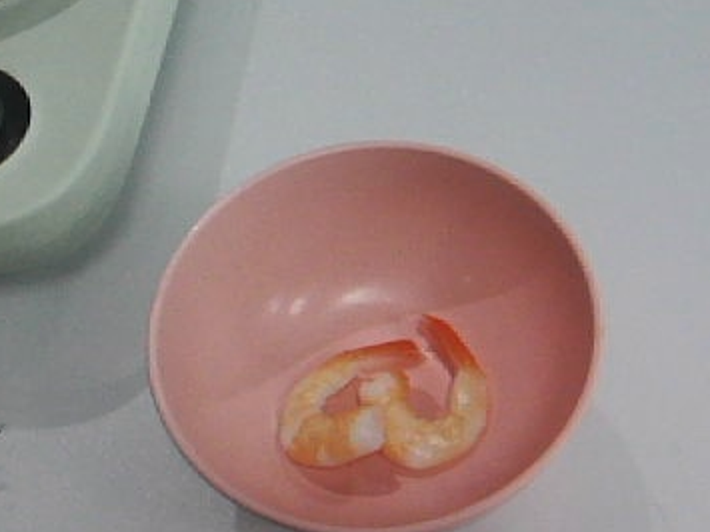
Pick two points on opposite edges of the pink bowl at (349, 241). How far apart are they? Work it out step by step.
Physical span ≈ 13.2 cm
Opposite edges: (151, 342), (599, 342)
Span in the image = 599 - 151 = 448 px
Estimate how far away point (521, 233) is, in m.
0.321
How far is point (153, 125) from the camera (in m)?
0.404
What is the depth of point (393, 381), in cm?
33.2
